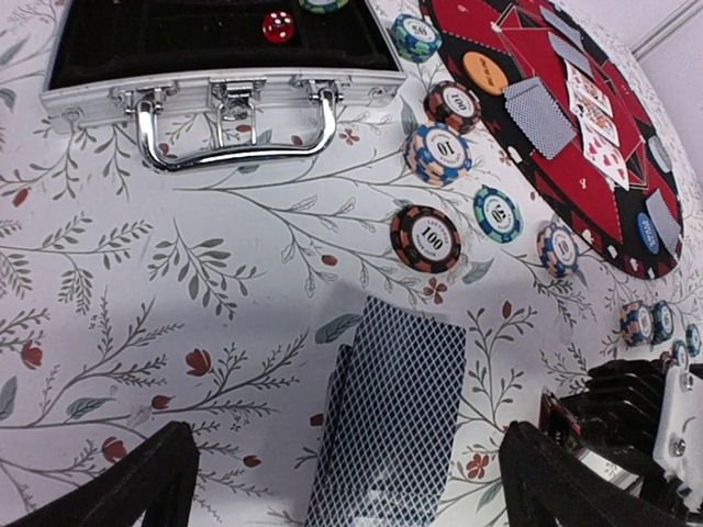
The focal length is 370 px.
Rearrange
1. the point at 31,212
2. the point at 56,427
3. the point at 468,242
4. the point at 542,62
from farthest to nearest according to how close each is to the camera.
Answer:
the point at 542,62
the point at 468,242
the point at 31,212
the point at 56,427

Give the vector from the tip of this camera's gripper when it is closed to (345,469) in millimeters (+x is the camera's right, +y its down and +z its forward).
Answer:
(-2, 34, 42)

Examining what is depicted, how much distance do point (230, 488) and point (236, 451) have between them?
1.8 cm

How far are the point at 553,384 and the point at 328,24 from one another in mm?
289

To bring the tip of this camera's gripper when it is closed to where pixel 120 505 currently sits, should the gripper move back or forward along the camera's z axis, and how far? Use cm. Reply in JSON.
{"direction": "back", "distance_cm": 3.9}

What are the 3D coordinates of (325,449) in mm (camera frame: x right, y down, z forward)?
(-9, 78, 138)

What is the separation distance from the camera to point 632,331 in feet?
0.81

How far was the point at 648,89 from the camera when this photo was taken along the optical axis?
545 millimetres

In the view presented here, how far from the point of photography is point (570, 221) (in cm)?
26.6

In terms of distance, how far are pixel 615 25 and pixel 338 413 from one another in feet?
3.04

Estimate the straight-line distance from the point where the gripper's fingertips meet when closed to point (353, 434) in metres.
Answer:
0.05

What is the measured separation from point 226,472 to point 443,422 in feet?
0.33

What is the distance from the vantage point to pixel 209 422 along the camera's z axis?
0.14 m

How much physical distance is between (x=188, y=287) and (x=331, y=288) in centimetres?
6.8

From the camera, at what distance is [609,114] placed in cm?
36.7

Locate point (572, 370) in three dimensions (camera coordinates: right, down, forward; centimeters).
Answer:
(15.8, 7.9, 22.4)

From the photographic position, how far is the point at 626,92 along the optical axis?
0.45 m

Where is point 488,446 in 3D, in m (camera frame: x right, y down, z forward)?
(0.079, 0.107, 0.184)

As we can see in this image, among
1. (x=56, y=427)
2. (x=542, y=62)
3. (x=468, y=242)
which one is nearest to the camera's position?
(x=56, y=427)

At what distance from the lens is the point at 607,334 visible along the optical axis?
25.0 centimetres

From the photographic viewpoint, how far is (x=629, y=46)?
61.6cm

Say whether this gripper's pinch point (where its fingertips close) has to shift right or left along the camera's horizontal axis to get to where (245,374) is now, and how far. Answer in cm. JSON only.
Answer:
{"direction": "left", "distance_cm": 4.6}

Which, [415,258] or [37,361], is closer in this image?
[37,361]

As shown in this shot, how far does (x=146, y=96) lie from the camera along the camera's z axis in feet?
0.49

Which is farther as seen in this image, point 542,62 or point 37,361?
point 542,62

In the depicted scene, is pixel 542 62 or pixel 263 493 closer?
pixel 263 493

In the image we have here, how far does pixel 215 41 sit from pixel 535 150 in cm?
25.5
